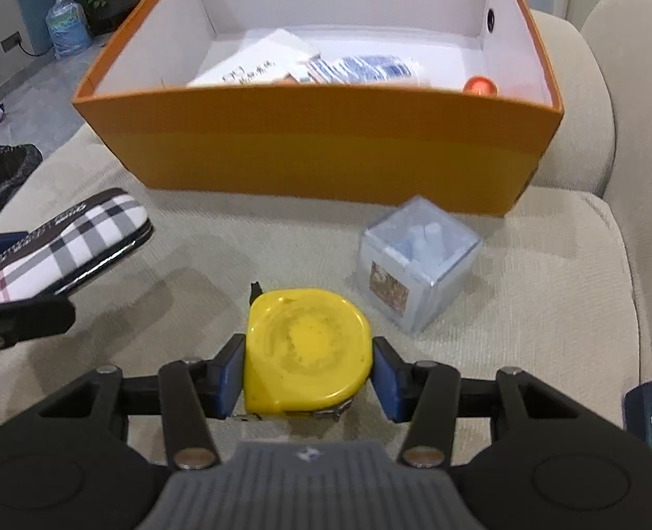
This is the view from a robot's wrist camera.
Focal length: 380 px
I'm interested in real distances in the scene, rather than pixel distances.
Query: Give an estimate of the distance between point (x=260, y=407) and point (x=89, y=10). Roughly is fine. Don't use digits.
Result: Two thousand nine hundred twenty-eight millimetres
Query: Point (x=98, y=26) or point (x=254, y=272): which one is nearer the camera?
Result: Point (x=254, y=272)
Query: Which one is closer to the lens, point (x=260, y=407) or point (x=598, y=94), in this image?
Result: Point (x=260, y=407)
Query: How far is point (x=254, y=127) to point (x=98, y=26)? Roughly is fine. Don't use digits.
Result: Two thousand eight hundred twenty-six millimetres
